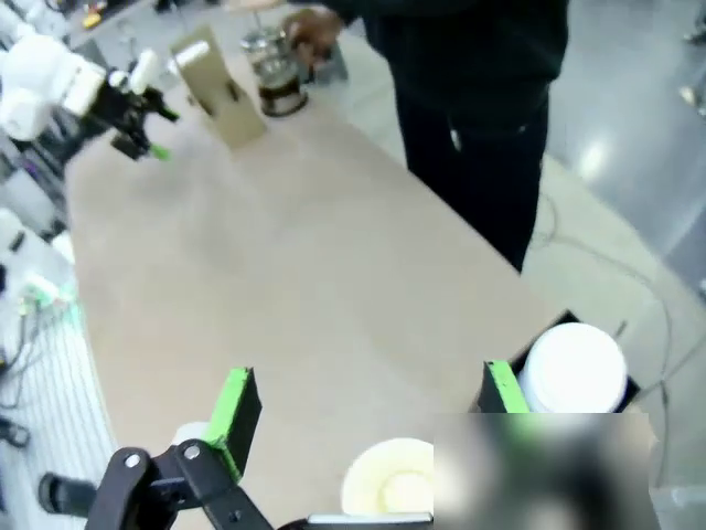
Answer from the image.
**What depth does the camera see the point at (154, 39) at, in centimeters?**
339.6 cm

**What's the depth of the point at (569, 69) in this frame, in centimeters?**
223.2 cm

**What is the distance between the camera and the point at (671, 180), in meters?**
1.658 m

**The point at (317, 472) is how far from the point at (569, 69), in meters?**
2.875 m

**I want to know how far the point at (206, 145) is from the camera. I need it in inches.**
29.9 in

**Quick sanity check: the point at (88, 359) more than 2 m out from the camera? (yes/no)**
no

